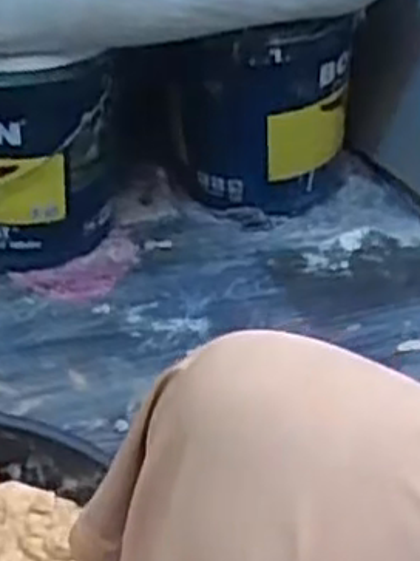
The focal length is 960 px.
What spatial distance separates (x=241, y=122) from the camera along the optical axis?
1374 mm

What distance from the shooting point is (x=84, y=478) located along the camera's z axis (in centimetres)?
91.4

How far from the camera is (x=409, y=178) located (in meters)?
1.423

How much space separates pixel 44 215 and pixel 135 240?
6.14 inches

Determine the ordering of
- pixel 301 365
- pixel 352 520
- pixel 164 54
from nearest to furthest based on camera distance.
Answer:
1. pixel 352 520
2. pixel 301 365
3. pixel 164 54

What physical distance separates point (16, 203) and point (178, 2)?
34.1 cm

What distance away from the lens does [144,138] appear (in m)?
1.397

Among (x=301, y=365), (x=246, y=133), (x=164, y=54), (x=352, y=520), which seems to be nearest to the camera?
(x=352, y=520)

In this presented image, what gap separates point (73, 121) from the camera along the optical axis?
128.3cm

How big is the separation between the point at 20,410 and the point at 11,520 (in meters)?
0.343

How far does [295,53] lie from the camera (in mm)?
1273

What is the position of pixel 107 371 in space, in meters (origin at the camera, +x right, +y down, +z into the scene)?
(-0.131, 0.117, 1.222)

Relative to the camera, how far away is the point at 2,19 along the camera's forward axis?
1.130m

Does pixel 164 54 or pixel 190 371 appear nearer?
pixel 190 371

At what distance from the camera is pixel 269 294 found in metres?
1.339

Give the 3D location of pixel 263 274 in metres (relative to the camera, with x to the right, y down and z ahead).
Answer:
(0.075, -0.008, 1.364)

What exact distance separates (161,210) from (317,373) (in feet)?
3.406

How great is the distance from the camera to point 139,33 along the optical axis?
1.221 m

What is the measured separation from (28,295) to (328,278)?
0.417 m

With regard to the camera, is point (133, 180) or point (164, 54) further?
point (133, 180)

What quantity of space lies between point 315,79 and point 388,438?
0.936 metres

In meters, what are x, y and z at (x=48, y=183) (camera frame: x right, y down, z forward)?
(-0.214, -0.127, 1.303)
